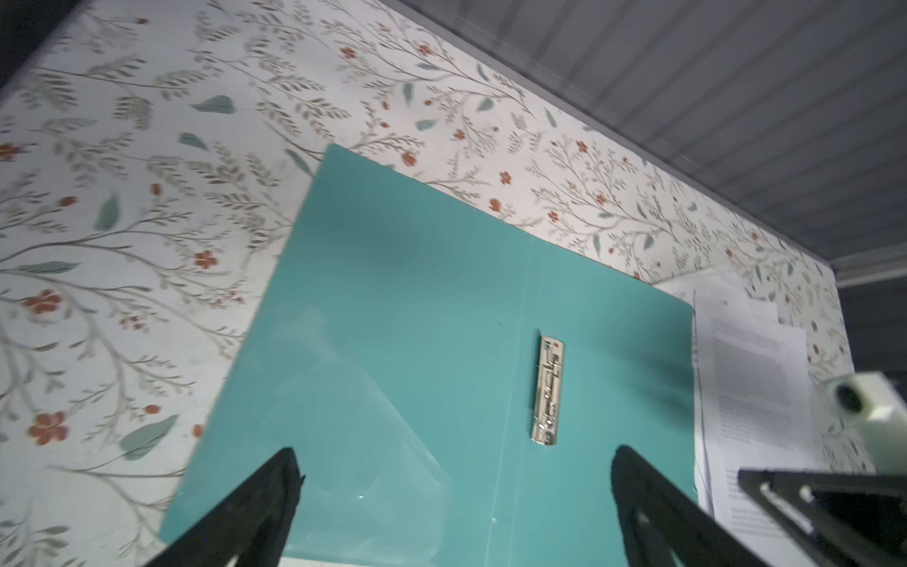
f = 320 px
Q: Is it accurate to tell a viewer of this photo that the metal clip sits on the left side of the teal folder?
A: no
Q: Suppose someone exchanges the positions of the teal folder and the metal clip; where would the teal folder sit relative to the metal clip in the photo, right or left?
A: right
